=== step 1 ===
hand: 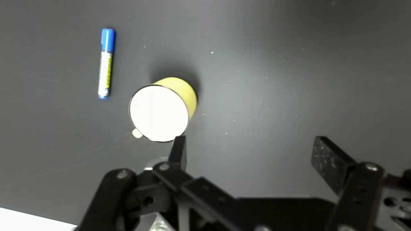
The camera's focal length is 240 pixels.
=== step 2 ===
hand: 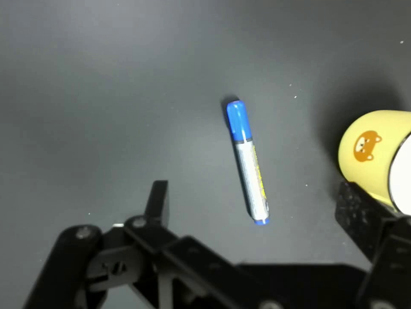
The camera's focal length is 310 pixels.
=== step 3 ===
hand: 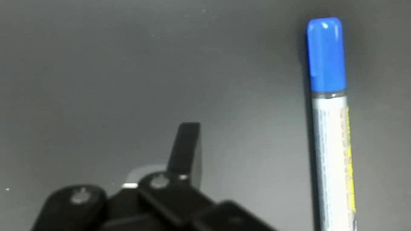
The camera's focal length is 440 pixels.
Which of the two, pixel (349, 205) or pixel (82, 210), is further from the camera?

Pixel (349, 205)

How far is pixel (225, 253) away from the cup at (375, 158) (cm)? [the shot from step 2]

17.8 cm

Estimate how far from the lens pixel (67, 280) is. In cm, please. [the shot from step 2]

8.4 cm

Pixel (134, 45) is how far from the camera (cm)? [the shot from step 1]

42.1 cm

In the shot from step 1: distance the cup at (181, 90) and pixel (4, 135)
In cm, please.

47.4 cm

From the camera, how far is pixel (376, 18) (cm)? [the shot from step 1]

34.5 cm

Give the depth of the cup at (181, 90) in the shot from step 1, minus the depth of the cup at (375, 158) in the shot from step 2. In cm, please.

9.8 cm

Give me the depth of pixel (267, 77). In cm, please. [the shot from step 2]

31.2 cm

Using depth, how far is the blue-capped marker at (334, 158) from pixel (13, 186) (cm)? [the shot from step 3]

16.6 cm

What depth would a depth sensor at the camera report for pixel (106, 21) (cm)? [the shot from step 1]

41.4 cm

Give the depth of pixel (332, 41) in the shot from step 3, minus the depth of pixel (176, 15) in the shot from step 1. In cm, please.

-17.6 cm

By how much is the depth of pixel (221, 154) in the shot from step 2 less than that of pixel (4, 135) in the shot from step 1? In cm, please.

22.8 cm

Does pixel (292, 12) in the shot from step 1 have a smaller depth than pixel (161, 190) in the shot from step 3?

No

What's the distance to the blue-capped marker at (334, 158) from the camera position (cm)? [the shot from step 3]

22.8 cm

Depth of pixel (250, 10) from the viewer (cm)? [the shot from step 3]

22.4 cm

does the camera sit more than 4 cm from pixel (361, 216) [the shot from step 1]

Yes

